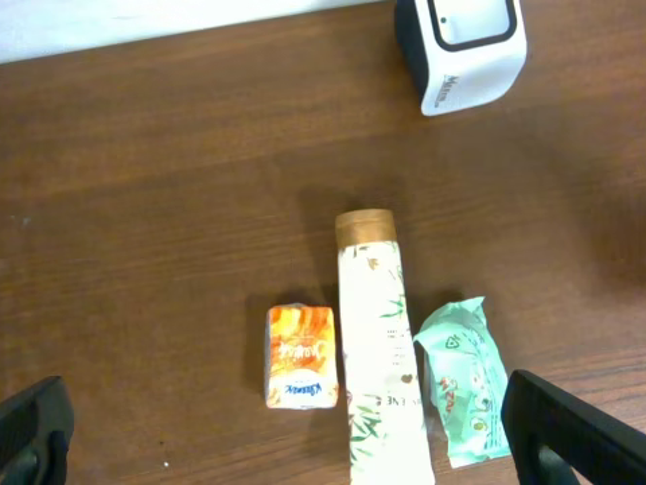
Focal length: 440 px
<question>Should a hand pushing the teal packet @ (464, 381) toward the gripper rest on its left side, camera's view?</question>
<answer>No</answer>
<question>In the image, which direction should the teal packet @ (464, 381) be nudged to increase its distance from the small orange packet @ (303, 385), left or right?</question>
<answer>Right</answer>
